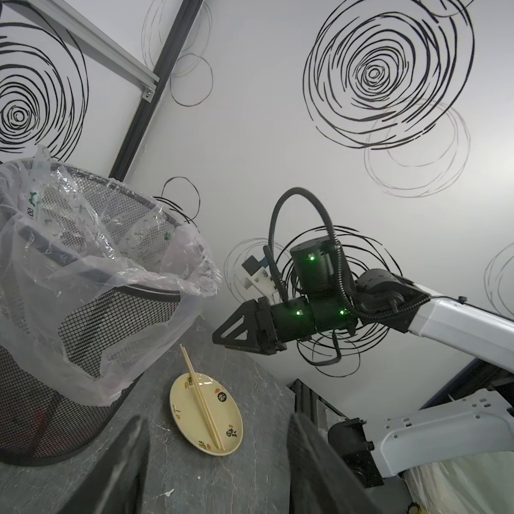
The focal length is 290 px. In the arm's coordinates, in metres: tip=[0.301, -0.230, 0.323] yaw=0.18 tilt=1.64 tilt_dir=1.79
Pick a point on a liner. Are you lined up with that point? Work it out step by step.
Liner: at (22, 285)
Going straight down, the gripper lands: below the image
Gap right in the image ≈ -0.112 m
Gap up in the image ≈ 0.113 m
Image right, in the arm's axes = (cos(yaw), sin(yaw)) = (cos(0.18), sin(0.18)) = (0.984, 0.179)
Image up, in the arm's axes = (-sin(yaw), cos(yaw)) = (-0.179, 0.984)
Move = gap right × image right + gap up × image up = -0.112 × (0.984, 0.179) + 0.113 × (-0.179, 0.984) = (-0.130, 0.091) m
Target = tip + move = (0.301, -0.230) + (-0.130, 0.091) = (0.171, -0.139) m
Length of the move = √((-0.130)² + 0.091²) = 0.159 m
Lined up (within 0.02 m)? 0.159 ≥ 0.02, so no
